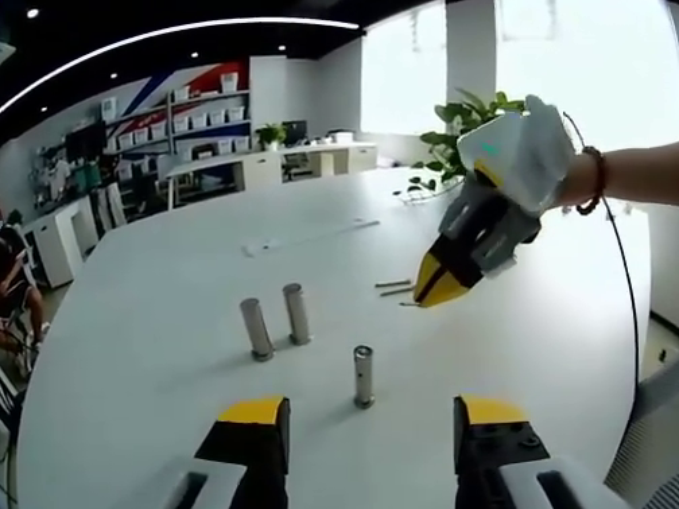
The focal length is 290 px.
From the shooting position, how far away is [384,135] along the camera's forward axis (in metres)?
3.977

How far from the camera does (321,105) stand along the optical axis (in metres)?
5.298

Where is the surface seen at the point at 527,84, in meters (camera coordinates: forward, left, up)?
(1.884, -1.687, 1.647)

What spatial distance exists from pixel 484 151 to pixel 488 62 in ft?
10.062

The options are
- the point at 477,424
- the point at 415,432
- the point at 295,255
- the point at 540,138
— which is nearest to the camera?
the point at 477,424

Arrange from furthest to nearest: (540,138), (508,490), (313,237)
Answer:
(313,237) → (540,138) → (508,490)

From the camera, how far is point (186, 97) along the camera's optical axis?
3878 mm

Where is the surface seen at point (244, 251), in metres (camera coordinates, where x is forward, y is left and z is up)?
(0.524, 0.181, 0.008)

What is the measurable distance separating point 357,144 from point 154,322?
11.380 ft

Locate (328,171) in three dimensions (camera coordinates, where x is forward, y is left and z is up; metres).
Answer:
(3.619, 0.159, 1.079)

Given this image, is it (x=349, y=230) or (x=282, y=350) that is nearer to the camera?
(x=282, y=350)

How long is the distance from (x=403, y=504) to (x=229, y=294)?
340mm

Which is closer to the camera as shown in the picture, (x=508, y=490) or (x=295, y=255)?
(x=508, y=490)

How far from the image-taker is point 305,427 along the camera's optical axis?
0.650ft

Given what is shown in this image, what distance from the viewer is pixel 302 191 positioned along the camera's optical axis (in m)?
0.944

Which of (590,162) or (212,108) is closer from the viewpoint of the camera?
(590,162)

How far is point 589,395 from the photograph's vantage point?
0.570 feet

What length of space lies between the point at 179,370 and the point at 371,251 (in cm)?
35.4

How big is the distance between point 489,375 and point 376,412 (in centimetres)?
11.7

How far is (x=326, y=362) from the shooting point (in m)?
0.266

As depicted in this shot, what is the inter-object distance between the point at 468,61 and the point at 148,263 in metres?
3.280

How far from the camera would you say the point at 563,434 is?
0.149 meters

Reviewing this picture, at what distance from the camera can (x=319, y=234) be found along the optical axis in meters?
0.573
